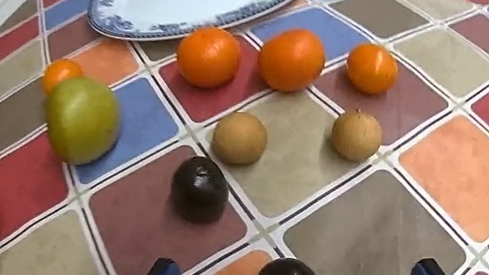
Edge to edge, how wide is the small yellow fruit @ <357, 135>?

around 0.026 metres

